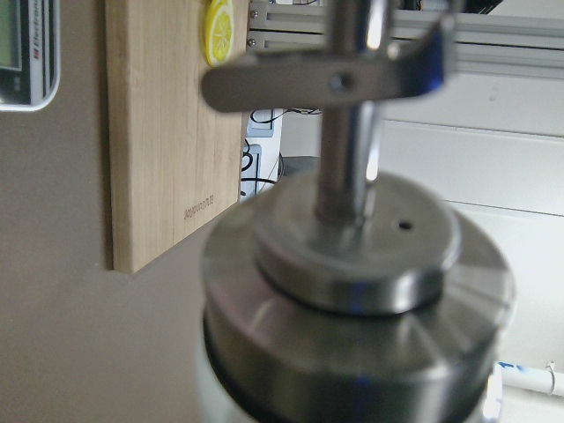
[request] Find the real distance, not the image one, between the surface at (352, 340) and the surface at (122, 196). I need it in centimetres. Answer in JSON.
[reply] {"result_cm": 23}
[request] How long would a straight line from the surface at (483, 320) to the spout cap at (352, 291) be? I need it in centimetres. Answer in JSON.
[reply] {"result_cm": 4}
[request] Okay, the surface at (352, 340) versus the surface at (176, 319): which one's closer to the camera? Answer in JSON.
[reply] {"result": "surface at (352, 340)"}
[request] How far off is the surface at (176, 319) from the surface at (197, 93)? I need it in centimetres. Answer in JSON.
[reply] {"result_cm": 24}
[request] What's the depth of the spout cap at (352, 291) in this frame? I need it in centimetres. Answer in JSON.
[reply] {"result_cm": 11}
[request] Say whether the surface at (7, 167) is located less than 10 centimeters from the camera that shot this. Answer in JSON.
[reply] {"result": false}
[request] Which is the more faraway one, the surface at (197, 93) or the surface at (122, 196)? Answer in JSON.
[reply] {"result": "surface at (197, 93)"}
